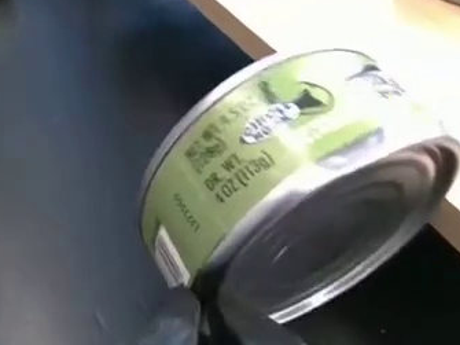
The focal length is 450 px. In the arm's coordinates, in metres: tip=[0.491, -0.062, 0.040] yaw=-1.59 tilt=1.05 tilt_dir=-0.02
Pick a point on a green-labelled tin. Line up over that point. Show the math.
Green-labelled tin: at (295, 176)
Spot straight below the gripper: (208, 307)
Offset right in the picture ≈ 0.016 m
Offset up in the picture ≈ 0.009 m
Picture right, in the arm's axes = (cos(yaw), sin(yaw)) = (cos(-1.59), sin(-1.59)) = (-0.019, -1.000)
Picture up, in the arm's axes = (-sin(yaw), cos(yaw)) = (1.000, -0.019)
Move = offset right · picture right + offset up · picture up = 0.016 · (-0.019, -1.000) + 0.009 · (1.000, -0.019) = (0.009, -0.016) m
Goal = tip + move = (0.491, -0.062) + (0.009, -0.016) = (0.500, -0.078) m
Length of the move = √(0.009² + (-0.016)²) = 0.018 m
Lined up already (within 0.02 m)? 0.018 < 0.02, so yes
